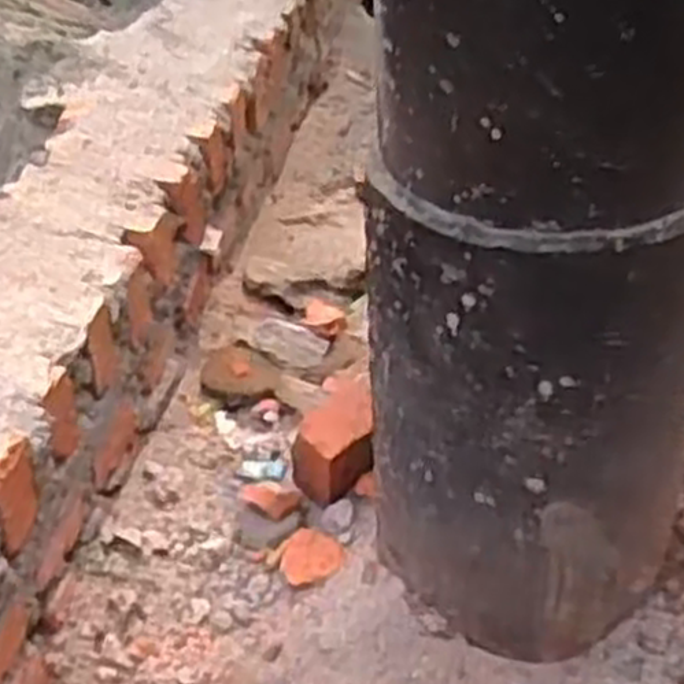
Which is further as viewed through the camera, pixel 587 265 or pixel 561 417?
pixel 561 417

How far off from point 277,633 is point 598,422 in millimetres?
314

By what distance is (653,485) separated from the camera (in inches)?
26.09

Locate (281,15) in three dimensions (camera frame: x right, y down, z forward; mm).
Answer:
(-65, -354, 1159)

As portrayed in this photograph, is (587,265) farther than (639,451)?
No

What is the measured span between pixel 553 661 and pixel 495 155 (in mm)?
383

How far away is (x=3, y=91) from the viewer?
3.758ft

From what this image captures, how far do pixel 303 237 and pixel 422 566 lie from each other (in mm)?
487

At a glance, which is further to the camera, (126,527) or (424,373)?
(126,527)

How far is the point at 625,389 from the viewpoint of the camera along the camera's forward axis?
0.607 m

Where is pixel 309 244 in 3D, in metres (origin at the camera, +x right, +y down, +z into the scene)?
(-0.035, -0.103, 1.146)

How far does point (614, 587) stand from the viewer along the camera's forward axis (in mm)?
724

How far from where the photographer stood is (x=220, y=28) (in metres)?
1.137

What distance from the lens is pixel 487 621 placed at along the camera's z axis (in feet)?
2.452

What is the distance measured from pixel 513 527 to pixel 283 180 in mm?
625

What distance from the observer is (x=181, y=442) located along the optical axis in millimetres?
944

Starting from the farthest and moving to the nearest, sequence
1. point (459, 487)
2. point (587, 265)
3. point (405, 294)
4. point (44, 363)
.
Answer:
point (44, 363), point (459, 487), point (405, 294), point (587, 265)

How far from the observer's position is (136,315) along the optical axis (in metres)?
0.881

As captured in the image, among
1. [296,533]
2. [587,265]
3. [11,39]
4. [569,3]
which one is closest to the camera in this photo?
[569,3]

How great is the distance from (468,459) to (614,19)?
0.282 meters

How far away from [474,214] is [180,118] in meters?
0.518

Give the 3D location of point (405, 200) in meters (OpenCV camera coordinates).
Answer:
(0.033, -0.075, 0.575)

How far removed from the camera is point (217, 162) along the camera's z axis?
101.8 cm
